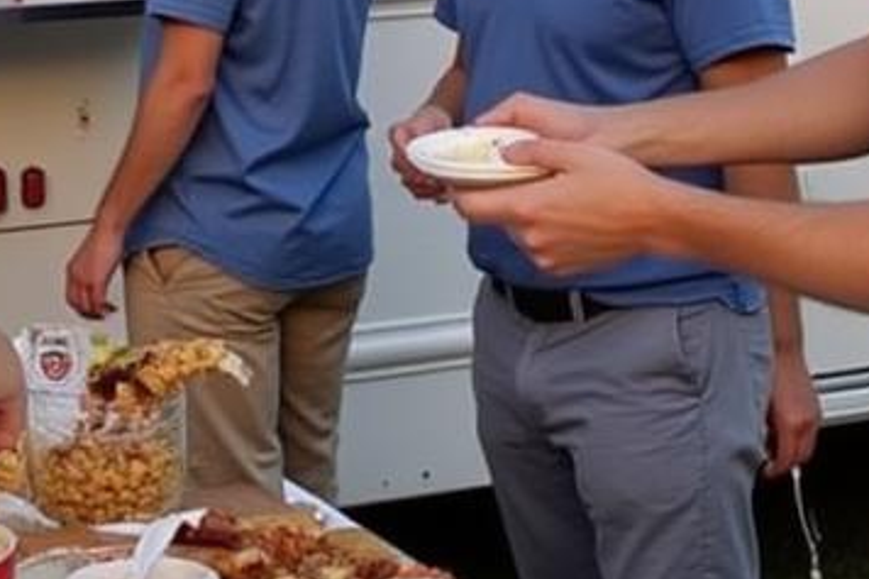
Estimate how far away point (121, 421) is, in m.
2.92
